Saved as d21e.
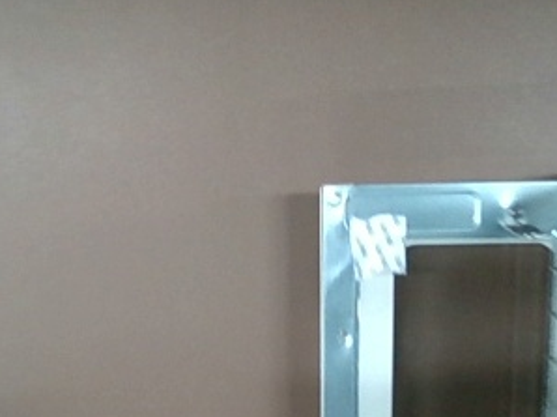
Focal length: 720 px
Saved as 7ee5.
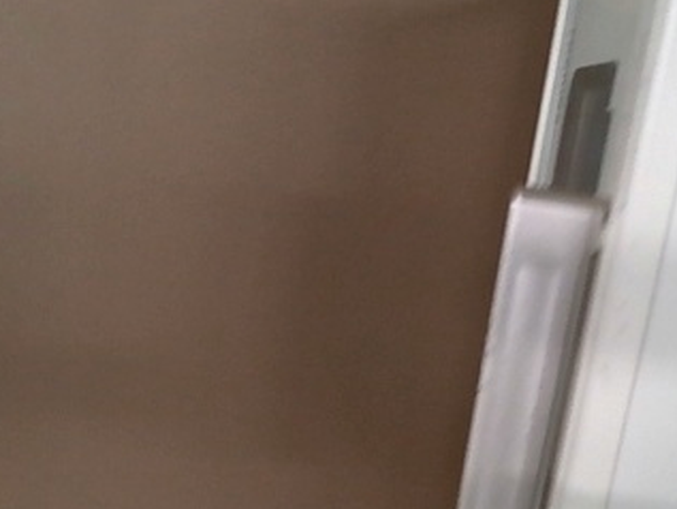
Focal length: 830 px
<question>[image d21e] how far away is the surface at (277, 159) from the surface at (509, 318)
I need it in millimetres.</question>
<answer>It comes to 176 mm.</answer>
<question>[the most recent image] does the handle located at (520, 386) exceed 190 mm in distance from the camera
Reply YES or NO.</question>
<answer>YES</answer>
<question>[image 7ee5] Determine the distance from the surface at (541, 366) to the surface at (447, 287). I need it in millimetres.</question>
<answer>Estimated: 191 mm.</answer>
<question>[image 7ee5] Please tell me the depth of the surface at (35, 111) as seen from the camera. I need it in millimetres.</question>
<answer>It's about 425 mm away.</answer>
